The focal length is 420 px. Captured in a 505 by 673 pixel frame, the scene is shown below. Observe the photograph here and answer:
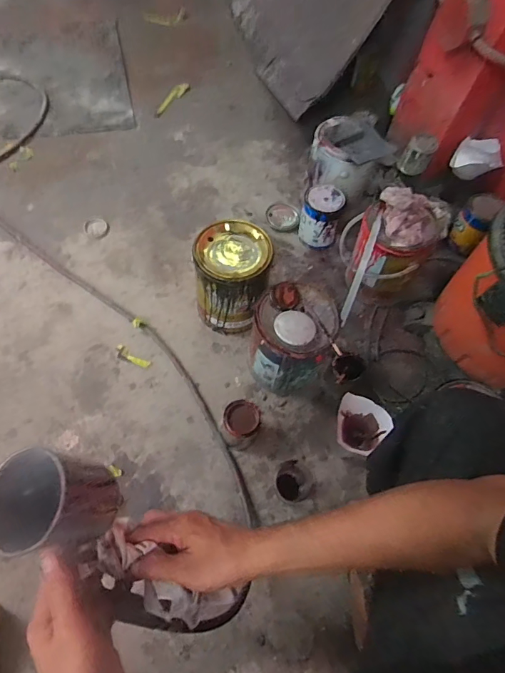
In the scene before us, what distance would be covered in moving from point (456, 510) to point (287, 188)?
1030 millimetres

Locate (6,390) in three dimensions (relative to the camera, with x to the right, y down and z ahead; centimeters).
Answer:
(-50.8, 11.1, 87.5)

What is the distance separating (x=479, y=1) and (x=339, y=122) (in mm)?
367

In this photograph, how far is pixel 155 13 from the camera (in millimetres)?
1690

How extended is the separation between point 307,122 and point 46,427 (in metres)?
1.142

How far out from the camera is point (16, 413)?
854 millimetres

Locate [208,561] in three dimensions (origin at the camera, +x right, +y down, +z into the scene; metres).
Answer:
(-0.043, 0.223, 0.421)

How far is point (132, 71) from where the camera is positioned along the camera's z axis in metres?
1.473

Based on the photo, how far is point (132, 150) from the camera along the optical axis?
1.274 m

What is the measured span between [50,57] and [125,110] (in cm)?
38.8

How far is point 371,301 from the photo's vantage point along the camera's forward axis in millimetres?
1051

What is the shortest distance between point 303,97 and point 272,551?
1279 mm

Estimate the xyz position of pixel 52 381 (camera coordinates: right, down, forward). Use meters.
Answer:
(-0.427, 0.095, 0.907)

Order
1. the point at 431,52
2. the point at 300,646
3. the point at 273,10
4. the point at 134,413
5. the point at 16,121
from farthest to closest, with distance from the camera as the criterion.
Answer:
the point at 273,10 → the point at 16,121 → the point at 431,52 → the point at 134,413 → the point at 300,646

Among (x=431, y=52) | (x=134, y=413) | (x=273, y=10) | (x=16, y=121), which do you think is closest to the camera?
(x=134, y=413)

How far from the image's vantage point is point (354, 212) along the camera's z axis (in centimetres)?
118.9

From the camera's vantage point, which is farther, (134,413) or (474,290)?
(134,413)

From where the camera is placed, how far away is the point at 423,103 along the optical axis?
46.45 inches

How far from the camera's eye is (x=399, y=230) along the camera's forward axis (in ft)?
2.920

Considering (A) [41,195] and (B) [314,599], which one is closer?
(B) [314,599]

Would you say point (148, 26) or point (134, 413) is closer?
point (134, 413)

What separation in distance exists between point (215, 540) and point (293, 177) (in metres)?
1.066

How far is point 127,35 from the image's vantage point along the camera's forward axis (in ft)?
5.156
